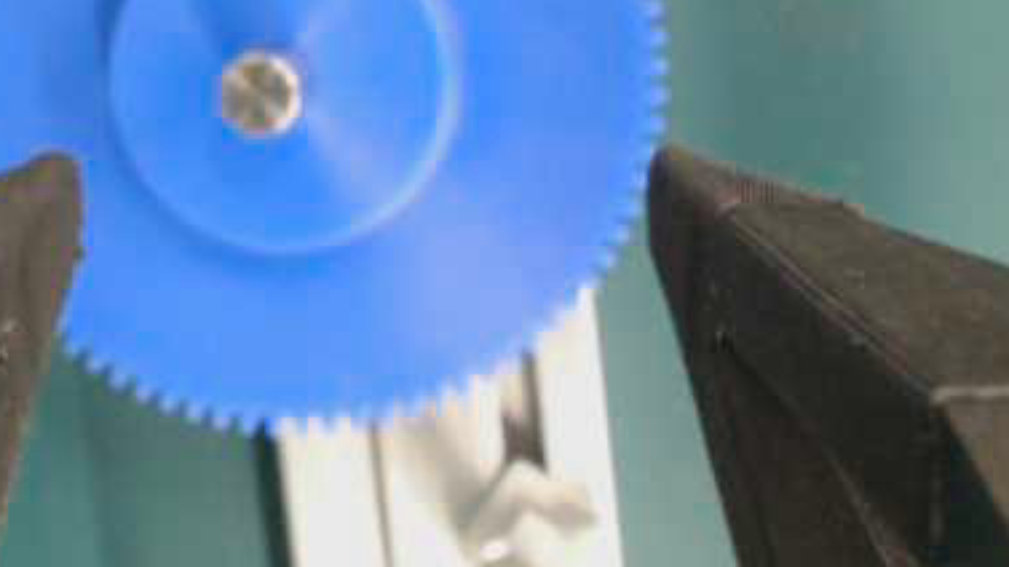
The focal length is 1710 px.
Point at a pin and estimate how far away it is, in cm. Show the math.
Pixel: (255, 92)
Endpoints: (260, 52), (260, 135)
Size in pixels = 135 − 52 = 83 px
Physical size ≈ 1.2 cm
Distance from the camera = focal length × physical size ÷ size in pixels = 1710 × 1.2 ÷ 83 = 24.7 cm
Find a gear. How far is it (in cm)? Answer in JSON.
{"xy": [301, 65], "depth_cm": 25.4}
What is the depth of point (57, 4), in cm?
26.7
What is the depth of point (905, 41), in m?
0.299
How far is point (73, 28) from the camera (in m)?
0.267
